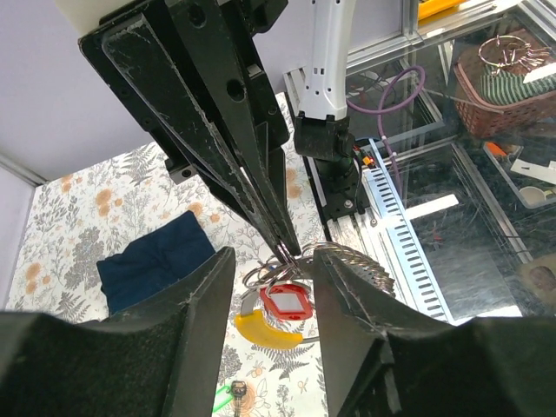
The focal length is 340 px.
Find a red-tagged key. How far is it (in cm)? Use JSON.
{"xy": [288, 303], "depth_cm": 17.6}
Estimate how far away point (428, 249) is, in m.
0.517
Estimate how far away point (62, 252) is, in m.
0.749
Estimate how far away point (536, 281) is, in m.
0.453
